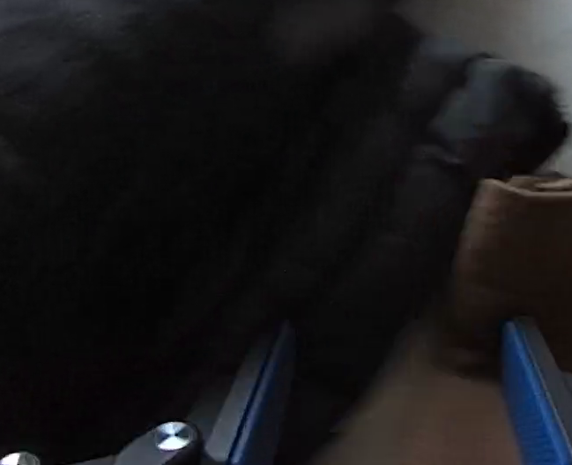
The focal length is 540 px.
| the spot at pixel [61, 137] depth estimate (inches) | 4 |
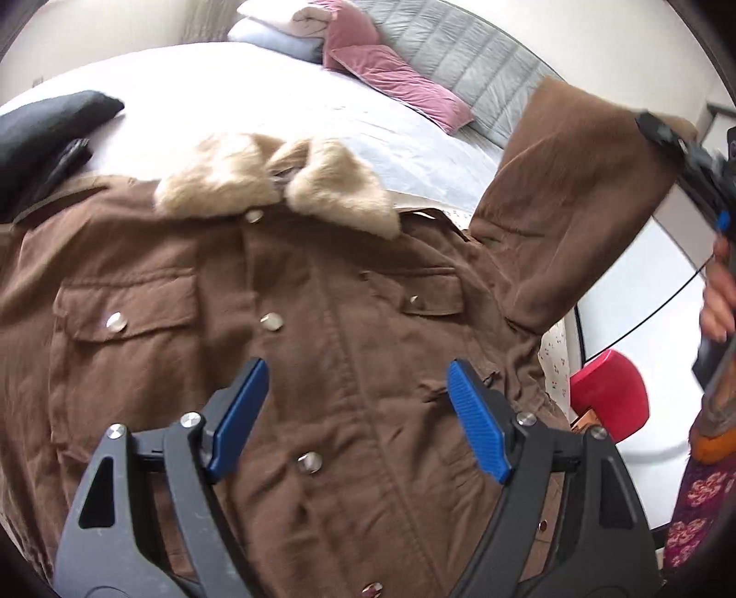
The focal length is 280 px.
| the spot at pixel [268, 68] depth estimate (inches) | 28 |
